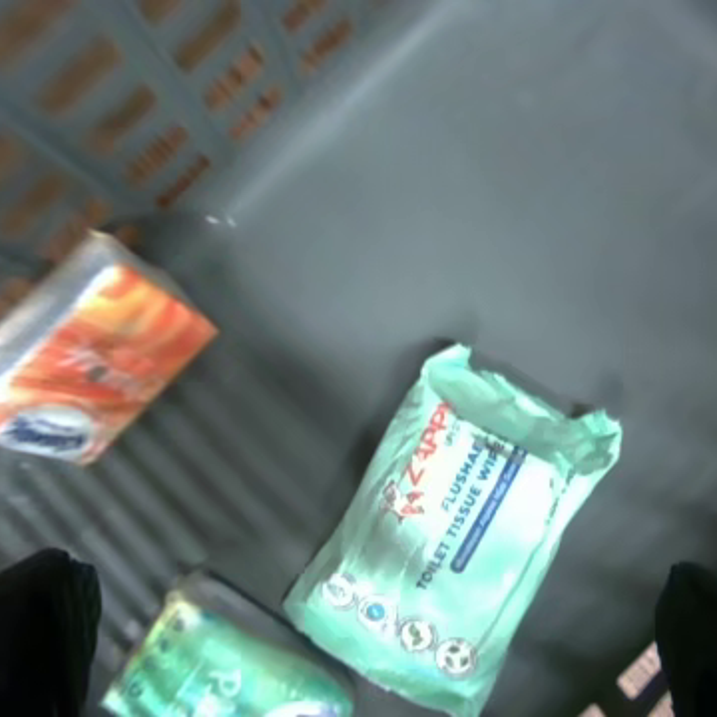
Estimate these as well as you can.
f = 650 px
To slide the grey plastic basket at <570, 182> away from the centre of the photo, which side of it should you push on, right or left?
A) left
B) right
A
Which direction, left or right, would a camera pan that heads toward the grey plastic basket at <570, 182>?
A) left
B) right
B
If you stood in front of the camera looking at it, would the small orange packet at <70, 367> be on your left?
A) no
B) yes
A
